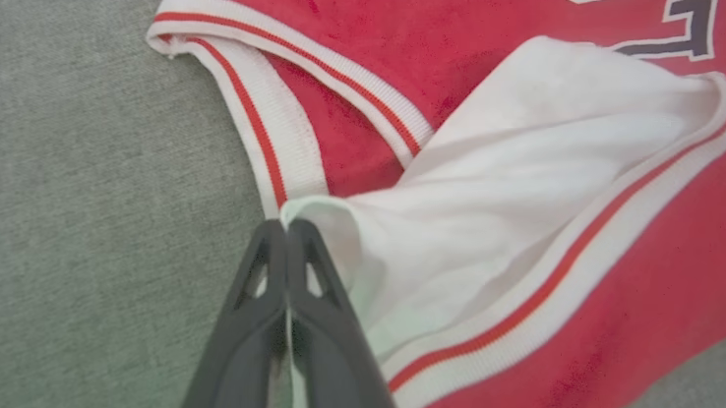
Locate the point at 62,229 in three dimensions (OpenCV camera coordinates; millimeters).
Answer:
(-92, 8, 137)

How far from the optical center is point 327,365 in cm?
7.0

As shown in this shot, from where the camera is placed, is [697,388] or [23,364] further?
[697,388]

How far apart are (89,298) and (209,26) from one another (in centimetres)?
9.4

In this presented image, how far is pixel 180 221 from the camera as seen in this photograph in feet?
0.47

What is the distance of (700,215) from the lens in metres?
0.16

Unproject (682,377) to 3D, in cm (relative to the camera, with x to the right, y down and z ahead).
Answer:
(10.1, 5.5, 16.6)

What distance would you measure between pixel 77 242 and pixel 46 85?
2.26 inches

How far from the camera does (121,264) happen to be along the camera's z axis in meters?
0.14

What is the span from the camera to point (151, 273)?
13.9 cm

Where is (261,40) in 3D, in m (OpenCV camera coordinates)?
(-0.033, -0.054, 0.153)

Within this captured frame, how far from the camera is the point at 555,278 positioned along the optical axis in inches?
5.73

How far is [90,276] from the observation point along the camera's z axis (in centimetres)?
13.5

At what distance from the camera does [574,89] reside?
159mm

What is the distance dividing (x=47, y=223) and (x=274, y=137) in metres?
0.08

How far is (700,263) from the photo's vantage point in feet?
0.53

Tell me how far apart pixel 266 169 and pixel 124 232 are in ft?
0.16

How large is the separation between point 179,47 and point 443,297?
11.5 cm
